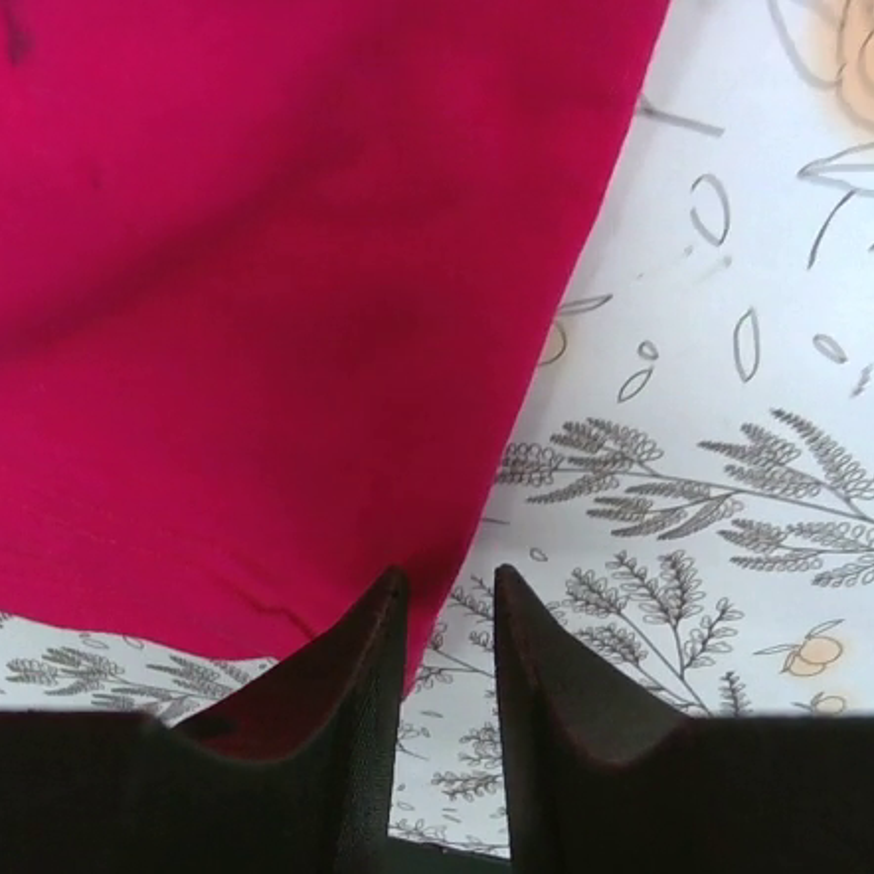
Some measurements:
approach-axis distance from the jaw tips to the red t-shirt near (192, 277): 2.4 cm.
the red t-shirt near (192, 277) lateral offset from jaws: 4.1 cm left.
